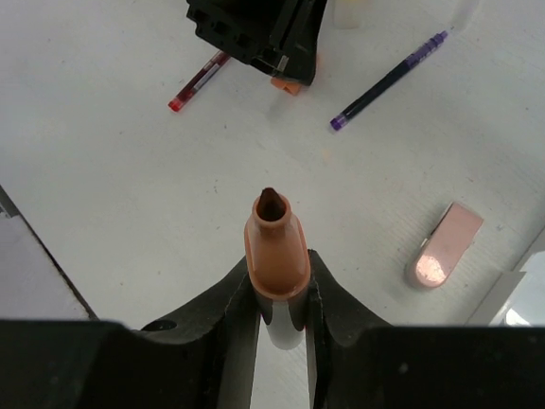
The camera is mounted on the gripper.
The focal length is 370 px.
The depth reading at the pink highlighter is 23.8 centimeters.
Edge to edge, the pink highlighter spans 2.4 centimeters.
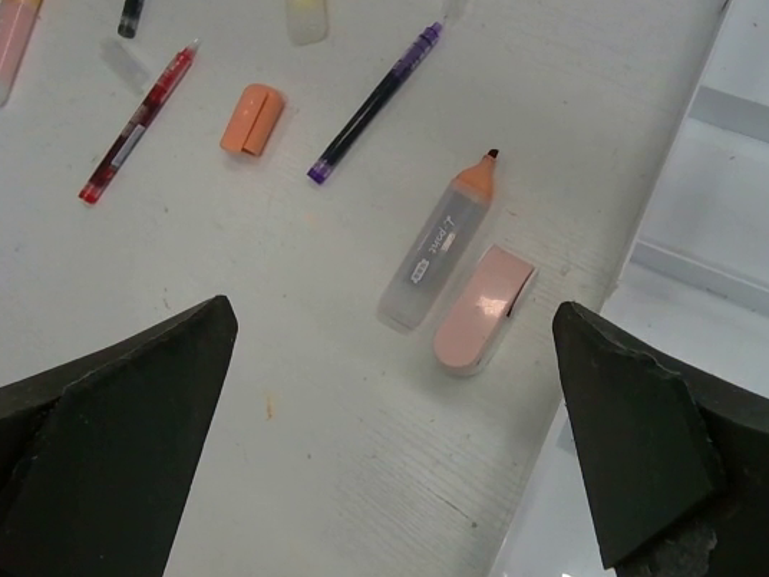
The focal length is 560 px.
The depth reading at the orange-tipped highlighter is 28.8 centimeters.
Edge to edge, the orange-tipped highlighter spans 2.4 centimeters.
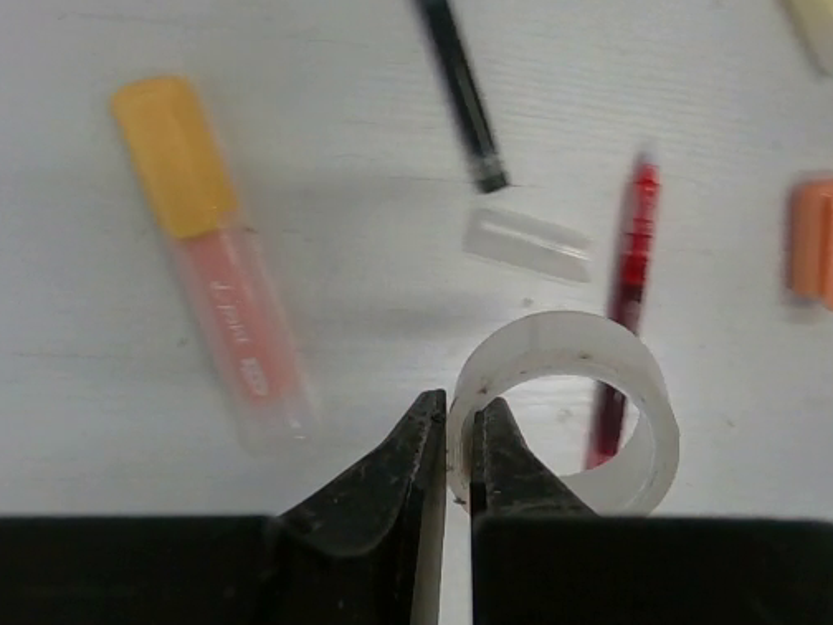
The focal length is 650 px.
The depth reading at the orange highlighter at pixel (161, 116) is 18.0 centimeters.
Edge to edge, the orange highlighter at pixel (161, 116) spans 2.4 centimeters.
